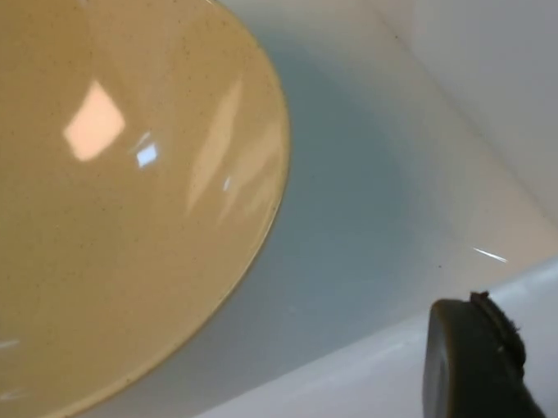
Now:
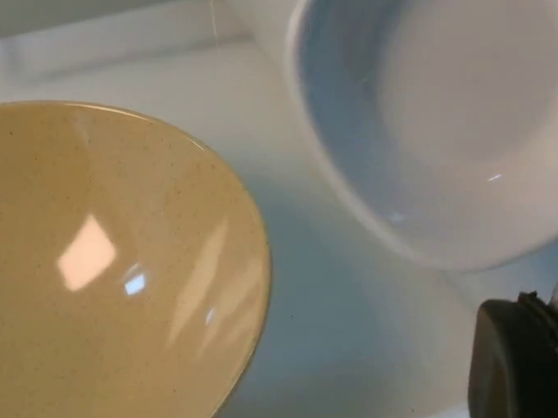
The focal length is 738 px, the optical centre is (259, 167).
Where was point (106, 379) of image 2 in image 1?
[125, 249]
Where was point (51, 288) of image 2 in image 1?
[61, 158]
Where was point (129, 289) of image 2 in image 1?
[141, 158]
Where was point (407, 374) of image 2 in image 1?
[435, 231]
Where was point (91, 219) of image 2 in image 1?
[96, 84]
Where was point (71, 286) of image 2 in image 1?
[81, 156]
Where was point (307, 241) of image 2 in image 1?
[328, 97]
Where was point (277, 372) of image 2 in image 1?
[300, 235]
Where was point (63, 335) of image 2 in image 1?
[78, 206]
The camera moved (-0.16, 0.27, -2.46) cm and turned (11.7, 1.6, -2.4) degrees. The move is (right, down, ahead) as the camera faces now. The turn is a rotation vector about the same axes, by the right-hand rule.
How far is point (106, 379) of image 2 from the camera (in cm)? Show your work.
In image 1: (125, 249)
Lens distortion: small
Without the rotation = (125, 249) rotated by (-11.7, -1.6, 2.4) degrees = (90, 402)
Shift in y = 402 - 379 = 23 px
Pixels from centre = 402 - 167 = 235 px
Depth = (focal length * move down - pixels from centre * move ahead) / shift = (738 * 0.27 - 235 * (-2.46)) / 23 = (199.26 - (-578.1)) / 23 = 777.36 / 23 = 33.8 cm
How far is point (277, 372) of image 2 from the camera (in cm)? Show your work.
In image 1: (300, 235)
Lens distortion: small
Without the rotation = (300, 235) rotated by (-11.7, -1.6, 2.4) degrees = (274, 393)
Shift in y = 393 - 372 = 21 px
Pixels from centre = 393 - 167 = 226 px
Depth = (focal length * move down - pixels from centre * move ahead) / shift = (738 * 0.27 - 226 * (-2.46)) / 21 = (199.26 - (-555.96)) / 21 = 755.22 / 21 = 36.0 cm
